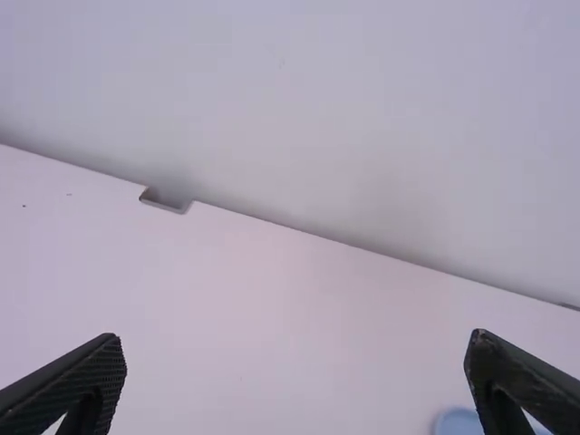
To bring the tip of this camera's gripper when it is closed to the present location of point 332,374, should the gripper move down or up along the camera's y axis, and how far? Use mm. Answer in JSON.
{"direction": "down", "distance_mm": 116}

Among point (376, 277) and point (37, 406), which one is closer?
point (37, 406)

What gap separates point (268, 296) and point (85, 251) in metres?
0.21

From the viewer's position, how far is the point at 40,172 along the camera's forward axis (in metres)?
0.46

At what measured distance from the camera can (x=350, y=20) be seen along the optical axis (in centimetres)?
31.4

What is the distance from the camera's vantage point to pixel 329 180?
43.7 centimetres

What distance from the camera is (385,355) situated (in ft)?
1.23

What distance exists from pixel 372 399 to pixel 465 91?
0.31 m

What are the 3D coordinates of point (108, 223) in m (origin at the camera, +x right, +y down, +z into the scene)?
(-0.220, 0.002, 0.425)

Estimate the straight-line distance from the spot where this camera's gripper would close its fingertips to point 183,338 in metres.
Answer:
0.28

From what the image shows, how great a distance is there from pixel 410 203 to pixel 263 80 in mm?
224

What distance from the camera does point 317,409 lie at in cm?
32.3

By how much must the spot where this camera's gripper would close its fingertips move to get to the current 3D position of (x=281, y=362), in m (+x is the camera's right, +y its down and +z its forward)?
(-0.010, 0.103, 0.252)

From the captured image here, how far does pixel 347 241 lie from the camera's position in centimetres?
49.9

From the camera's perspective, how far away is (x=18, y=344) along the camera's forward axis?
312 millimetres

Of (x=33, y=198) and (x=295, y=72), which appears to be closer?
(x=295, y=72)

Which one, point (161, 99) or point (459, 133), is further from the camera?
point (161, 99)

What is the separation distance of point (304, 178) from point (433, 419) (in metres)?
0.29

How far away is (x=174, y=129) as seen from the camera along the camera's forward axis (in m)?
0.44

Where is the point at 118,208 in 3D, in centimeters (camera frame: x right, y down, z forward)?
(-21.7, -1.6, 44.4)

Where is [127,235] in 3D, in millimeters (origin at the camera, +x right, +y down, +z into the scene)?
(-194, 16, 419)

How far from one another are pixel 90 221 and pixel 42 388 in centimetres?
40.7

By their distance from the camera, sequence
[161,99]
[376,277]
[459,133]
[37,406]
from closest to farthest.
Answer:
1. [37,406]
2. [459,133]
3. [161,99]
4. [376,277]

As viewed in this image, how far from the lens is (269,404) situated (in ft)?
1.04

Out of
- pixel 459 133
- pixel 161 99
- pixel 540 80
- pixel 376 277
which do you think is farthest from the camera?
pixel 376 277

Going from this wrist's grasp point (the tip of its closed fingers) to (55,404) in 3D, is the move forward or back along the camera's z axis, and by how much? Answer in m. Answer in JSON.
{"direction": "back", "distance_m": 0.026}

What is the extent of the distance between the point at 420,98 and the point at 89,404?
0.36 meters
